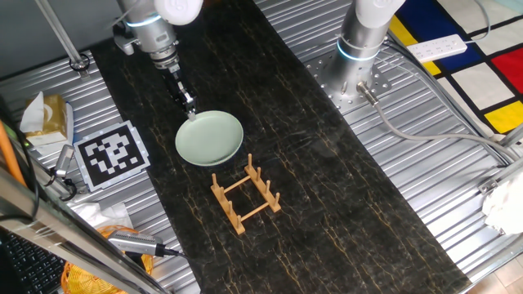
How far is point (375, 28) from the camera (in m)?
0.97
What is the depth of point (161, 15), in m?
0.78
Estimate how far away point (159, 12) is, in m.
0.78
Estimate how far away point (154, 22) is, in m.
0.90
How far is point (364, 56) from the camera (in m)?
1.06
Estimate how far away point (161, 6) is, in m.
0.77
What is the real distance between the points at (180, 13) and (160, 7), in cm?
4.0
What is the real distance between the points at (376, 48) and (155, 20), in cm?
59.3
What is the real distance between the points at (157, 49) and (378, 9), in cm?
55.0
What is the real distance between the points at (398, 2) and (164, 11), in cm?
54.0
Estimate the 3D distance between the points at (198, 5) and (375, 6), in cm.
42.5
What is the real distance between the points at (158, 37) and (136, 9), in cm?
8.0
